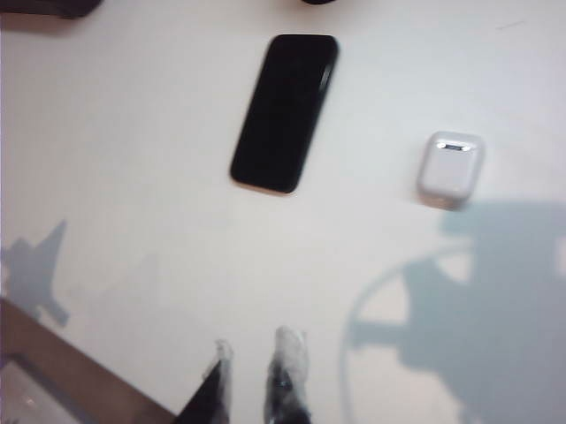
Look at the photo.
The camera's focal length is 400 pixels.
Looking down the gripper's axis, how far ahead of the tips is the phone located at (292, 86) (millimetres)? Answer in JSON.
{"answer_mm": 358}
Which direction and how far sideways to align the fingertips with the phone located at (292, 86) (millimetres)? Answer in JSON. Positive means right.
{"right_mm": 6}
